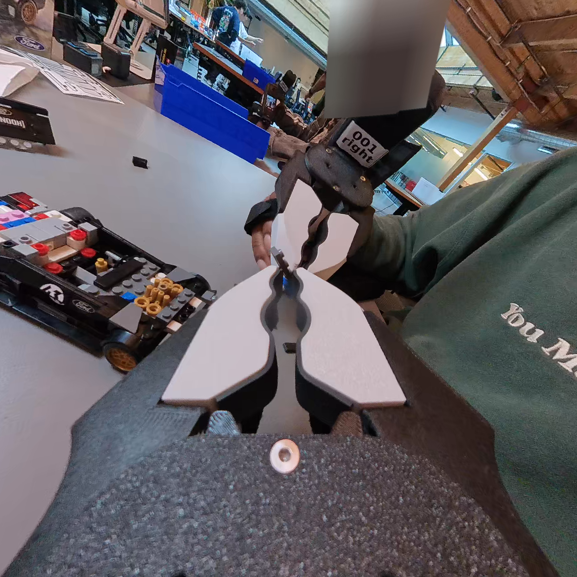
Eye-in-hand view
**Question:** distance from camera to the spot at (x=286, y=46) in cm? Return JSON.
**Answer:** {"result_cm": 485.8}

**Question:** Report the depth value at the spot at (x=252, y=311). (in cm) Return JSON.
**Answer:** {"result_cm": 9.4}

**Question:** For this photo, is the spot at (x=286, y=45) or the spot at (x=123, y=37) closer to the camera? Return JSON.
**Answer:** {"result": "spot at (x=123, y=37)"}

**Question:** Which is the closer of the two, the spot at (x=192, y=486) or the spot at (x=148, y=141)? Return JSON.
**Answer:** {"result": "spot at (x=192, y=486)"}

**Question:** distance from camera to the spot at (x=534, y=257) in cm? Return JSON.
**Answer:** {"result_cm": 22.3}

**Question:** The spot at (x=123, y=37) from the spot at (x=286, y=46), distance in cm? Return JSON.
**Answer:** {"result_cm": 288.8}

